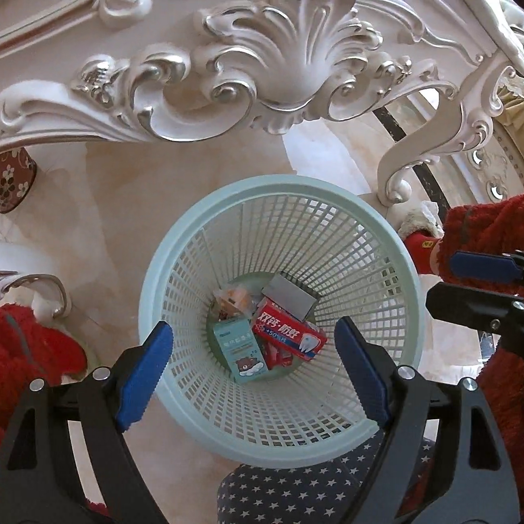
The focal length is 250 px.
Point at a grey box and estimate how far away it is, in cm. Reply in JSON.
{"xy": [292, 296], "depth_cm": 36.0}
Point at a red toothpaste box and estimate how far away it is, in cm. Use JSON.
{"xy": [290, 331], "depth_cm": 33.6}
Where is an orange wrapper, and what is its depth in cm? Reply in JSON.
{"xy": [233, 300], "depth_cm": 33.6}
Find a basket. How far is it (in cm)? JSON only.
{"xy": [189, 282], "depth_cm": 23.5}
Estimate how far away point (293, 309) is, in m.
0.350
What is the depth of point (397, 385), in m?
0.064
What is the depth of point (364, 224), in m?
0.225
